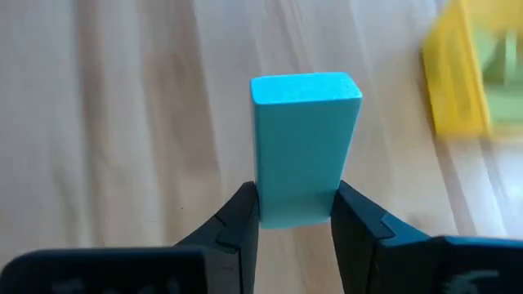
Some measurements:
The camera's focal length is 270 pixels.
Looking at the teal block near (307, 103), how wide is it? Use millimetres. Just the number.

28

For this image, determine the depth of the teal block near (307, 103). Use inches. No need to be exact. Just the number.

3

